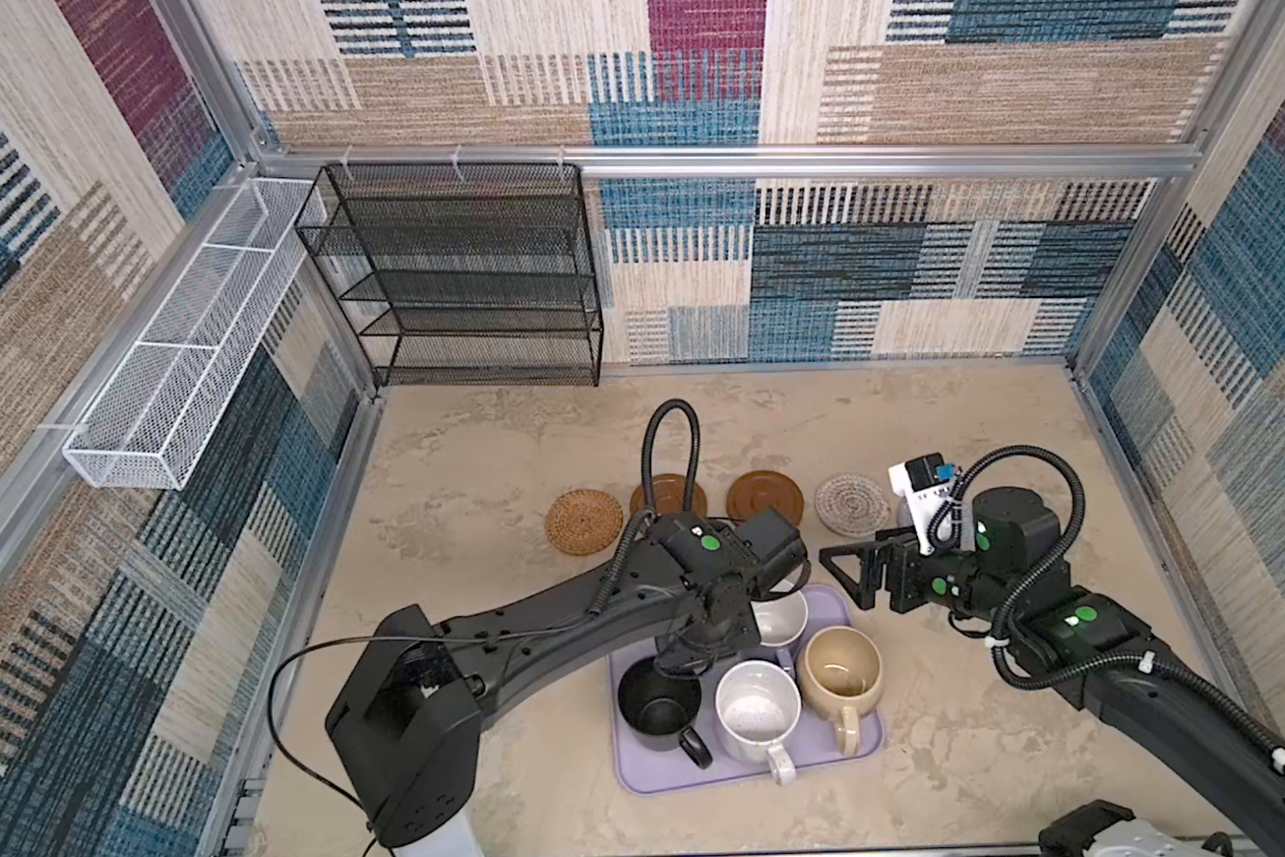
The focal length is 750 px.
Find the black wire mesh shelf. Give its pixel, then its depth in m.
(439, 269), 1.111 m
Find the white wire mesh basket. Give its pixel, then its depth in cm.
(166, 394), 73.8 cm
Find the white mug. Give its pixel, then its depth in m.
(758, 703), 0.866 m
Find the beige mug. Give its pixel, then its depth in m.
(840, 667), 0.893 m
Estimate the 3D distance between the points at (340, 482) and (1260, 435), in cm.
125.0
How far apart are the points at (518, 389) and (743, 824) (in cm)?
72.6
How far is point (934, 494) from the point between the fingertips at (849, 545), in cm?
12.7
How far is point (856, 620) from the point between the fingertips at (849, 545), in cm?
18.2
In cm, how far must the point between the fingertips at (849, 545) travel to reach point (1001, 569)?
19.4
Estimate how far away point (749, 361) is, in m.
1.26
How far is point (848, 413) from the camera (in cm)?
118.6
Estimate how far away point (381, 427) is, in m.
1.18
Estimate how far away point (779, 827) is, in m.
0.80
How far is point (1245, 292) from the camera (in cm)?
89.8
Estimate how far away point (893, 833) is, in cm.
79.6
